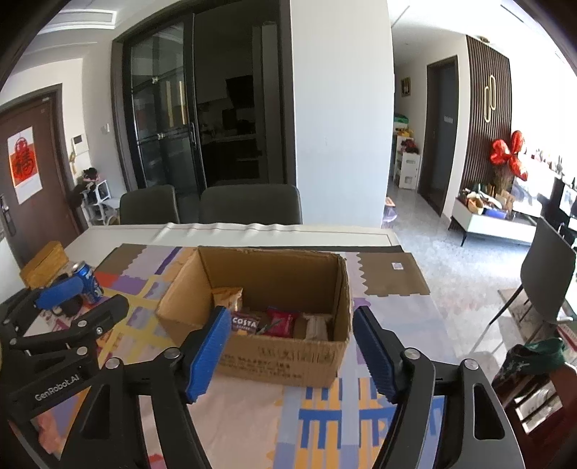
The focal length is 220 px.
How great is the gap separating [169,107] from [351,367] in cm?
188.8

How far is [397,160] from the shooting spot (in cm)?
313.4

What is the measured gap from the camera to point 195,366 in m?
0.071

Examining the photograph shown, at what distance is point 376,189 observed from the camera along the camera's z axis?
133.2 centimetres

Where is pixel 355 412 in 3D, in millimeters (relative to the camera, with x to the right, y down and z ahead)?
(92, 235, 246)

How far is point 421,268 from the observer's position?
61.62 inches

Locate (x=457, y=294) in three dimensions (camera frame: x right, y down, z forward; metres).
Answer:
(1.241, 0.343, 1.299)

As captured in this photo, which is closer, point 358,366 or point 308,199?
point 358,366

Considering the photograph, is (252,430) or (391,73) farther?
(391,73)

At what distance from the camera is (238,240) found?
642 millimetres

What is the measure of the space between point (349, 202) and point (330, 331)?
119.4cm

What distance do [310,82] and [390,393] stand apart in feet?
4.515

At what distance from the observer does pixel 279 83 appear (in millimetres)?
1095

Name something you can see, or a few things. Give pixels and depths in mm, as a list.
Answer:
- Costa packet [245, 324]: 325 mm
- red packet [283, 321]: 355 mm

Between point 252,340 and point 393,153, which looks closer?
point 252,340

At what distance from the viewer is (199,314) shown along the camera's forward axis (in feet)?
1.124

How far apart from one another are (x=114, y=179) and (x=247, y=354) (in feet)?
7.219

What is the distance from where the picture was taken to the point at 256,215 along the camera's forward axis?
2.416ft
